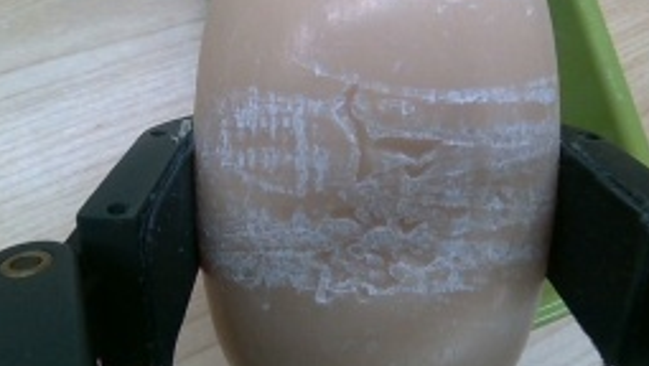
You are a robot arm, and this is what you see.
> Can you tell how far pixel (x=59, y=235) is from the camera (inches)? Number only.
6.1
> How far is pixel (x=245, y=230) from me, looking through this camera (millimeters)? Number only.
74
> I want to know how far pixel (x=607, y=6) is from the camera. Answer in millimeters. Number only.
179
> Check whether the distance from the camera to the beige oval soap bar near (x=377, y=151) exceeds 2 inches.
Yes
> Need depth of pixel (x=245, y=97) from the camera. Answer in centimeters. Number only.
6.8
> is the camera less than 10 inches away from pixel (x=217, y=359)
Yes
